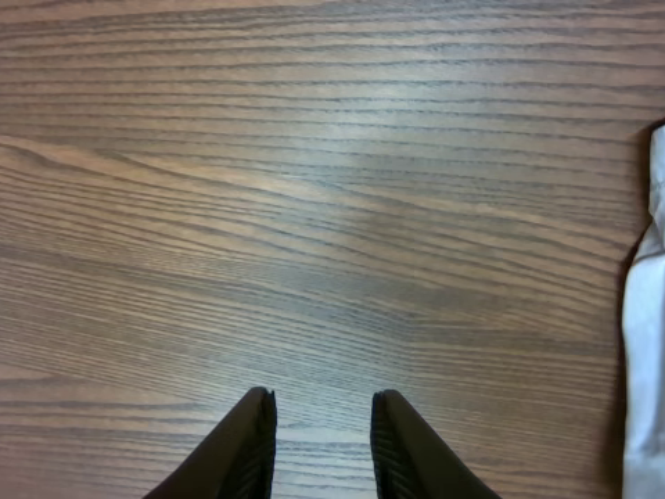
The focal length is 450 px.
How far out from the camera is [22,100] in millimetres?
280

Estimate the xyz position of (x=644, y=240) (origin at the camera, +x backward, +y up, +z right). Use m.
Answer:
(-0.255, 0.005, 0.176)

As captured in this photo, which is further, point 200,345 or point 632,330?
point 200,345

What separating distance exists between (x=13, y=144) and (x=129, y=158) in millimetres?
81

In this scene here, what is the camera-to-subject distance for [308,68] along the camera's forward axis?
26.0 centimetres

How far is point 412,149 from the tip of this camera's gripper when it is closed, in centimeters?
19.9

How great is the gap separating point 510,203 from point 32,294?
321 millimetres

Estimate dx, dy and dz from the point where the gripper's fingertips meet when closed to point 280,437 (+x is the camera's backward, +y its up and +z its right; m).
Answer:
(-0.214, -0.095, -0.033)

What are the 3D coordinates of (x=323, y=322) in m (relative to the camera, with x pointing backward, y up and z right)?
(-0.290, -0.047, -0.006)

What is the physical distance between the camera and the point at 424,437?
70 mm

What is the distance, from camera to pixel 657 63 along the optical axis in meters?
0.243

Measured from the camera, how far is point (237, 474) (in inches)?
2.45

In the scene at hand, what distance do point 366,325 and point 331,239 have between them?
59 millimetres

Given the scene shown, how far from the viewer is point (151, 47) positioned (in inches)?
10.48

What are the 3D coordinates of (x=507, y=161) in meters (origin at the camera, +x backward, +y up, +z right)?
(-0.260, 0.051, 0.101)

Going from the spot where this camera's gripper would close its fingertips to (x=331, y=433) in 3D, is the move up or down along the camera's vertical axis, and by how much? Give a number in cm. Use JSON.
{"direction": "down", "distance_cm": 9.0}

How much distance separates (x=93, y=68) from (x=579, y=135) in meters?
0.291

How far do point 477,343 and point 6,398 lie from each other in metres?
0.339

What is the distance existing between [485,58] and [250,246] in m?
0.176

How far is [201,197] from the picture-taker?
28.1 centimetres

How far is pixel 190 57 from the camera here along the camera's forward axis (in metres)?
0.265

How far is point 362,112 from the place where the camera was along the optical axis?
263 mm

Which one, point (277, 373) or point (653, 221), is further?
point (277, 373)

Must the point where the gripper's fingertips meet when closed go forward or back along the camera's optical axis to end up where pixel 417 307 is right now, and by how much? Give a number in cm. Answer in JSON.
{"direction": "forward", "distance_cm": 18.7}
